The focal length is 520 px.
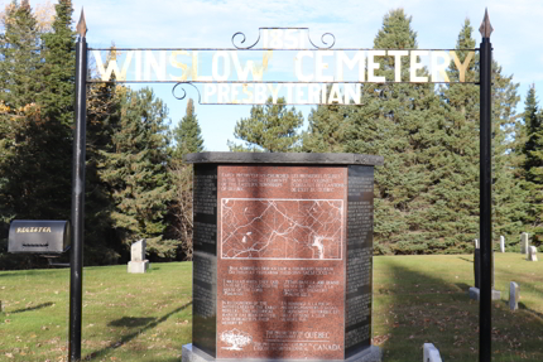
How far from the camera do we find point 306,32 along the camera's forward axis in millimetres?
7415

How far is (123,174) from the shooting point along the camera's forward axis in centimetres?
3680

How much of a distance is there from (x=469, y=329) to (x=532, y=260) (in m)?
15.0

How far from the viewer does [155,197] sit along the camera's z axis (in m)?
37.6

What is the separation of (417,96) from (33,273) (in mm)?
29786

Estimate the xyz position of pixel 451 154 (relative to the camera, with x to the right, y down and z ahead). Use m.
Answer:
(13.56, -2.00, 38.09)

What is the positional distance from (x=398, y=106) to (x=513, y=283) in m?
29.2

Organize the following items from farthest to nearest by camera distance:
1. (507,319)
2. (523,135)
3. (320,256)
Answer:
(523,135) > (507,319) > (320,256)

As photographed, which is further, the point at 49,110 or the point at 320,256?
the point at 49,110

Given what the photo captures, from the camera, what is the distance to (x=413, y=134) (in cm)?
3865

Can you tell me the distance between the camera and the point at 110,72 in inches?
305

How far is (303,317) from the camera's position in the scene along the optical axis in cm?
654

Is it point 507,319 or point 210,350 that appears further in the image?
point 507,319

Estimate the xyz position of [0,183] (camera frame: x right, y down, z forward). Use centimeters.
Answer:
(-1568, 16, 3148)

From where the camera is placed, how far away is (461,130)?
38447mm

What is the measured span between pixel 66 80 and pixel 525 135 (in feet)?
117

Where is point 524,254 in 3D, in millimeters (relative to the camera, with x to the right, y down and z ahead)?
(13227, 3828, 26059)

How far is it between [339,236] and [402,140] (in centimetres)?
3252

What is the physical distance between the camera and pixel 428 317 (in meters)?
10.8

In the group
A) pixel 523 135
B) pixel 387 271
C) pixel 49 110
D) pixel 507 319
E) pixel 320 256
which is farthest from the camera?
pixel 523 135

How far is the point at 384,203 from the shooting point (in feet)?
124

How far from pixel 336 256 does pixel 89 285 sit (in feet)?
36.4
